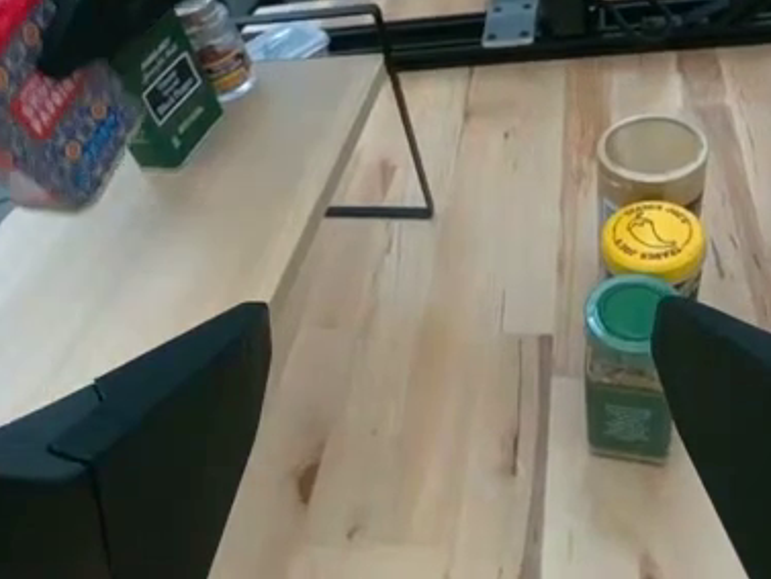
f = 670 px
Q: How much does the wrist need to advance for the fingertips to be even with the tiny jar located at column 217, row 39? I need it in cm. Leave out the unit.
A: 32.1
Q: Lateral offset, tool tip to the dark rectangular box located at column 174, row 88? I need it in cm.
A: 14.3 left
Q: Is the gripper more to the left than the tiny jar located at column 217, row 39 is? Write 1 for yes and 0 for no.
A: 0
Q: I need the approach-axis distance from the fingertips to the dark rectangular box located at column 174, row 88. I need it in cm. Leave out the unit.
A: 28.1
